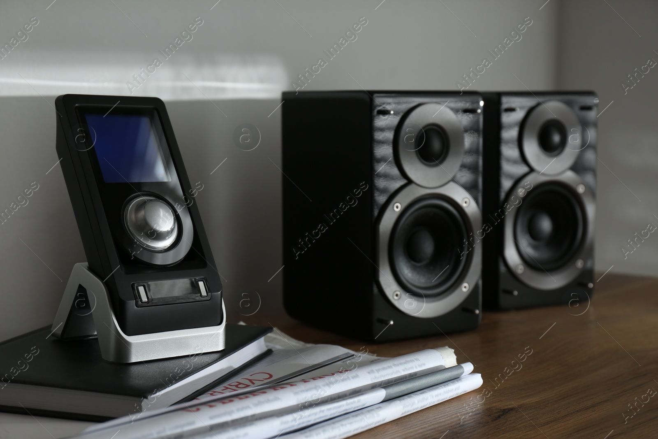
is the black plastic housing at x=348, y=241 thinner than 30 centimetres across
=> yes
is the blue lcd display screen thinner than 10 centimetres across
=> yes
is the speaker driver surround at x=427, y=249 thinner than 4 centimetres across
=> no
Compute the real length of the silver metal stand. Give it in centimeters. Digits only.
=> 10
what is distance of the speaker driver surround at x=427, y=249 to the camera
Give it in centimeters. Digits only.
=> 71
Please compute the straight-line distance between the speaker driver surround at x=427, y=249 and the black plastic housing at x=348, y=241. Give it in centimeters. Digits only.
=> 6
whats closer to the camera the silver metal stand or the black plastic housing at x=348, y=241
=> silver metal stand
